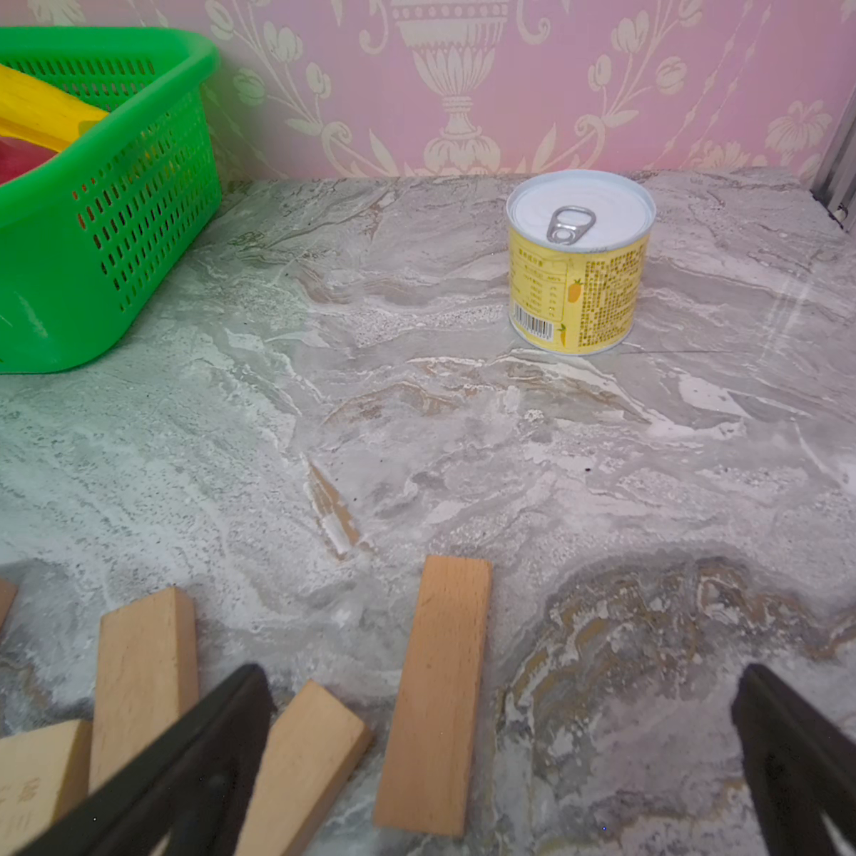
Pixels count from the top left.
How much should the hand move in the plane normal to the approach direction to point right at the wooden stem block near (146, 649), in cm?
11.6 to the left and 4.6 down
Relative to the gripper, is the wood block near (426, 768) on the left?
Yep.
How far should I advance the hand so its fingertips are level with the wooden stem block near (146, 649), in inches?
1.8
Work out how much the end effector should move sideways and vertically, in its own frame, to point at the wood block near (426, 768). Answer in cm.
2.0 to the left and 5.5 down
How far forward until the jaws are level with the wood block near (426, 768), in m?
0.018
